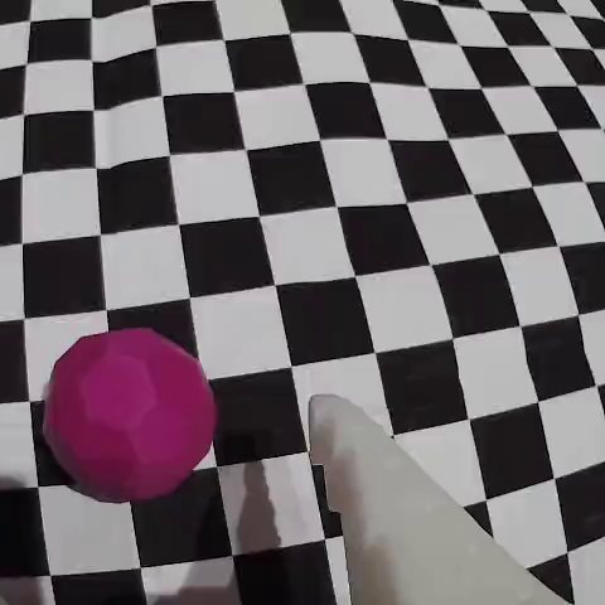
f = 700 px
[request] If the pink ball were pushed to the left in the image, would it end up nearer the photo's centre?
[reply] no
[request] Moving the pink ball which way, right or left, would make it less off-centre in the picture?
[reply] right
